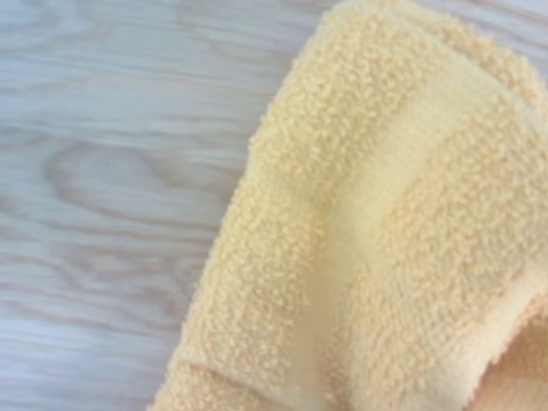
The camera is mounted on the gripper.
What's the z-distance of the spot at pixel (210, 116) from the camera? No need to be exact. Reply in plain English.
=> Seen from the camera, the spot at pixel (210, 116) lies at a depth of 149 mm.
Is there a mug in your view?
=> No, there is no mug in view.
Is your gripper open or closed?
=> Can't tell; gripper not visible
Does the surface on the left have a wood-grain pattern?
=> Yes, it does
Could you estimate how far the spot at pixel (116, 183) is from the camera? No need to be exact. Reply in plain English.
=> The camera sees the spot at pixel (116, 183) at a depth of 146 mm.
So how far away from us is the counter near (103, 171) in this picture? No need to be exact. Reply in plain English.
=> Judging by eye, the counter near (103, 171) is 146 mm from the camera.
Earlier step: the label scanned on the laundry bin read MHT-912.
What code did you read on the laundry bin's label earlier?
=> The laundry bin's label read MHT-912.
